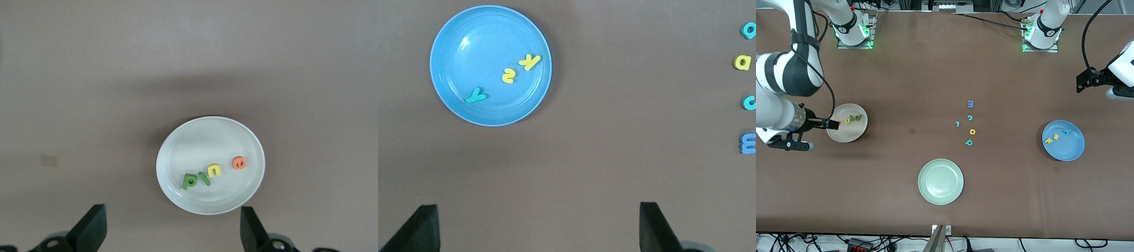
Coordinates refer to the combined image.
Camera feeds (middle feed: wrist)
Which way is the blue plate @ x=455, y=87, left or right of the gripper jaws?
left
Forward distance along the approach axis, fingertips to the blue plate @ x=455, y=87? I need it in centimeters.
about 41.2 cm
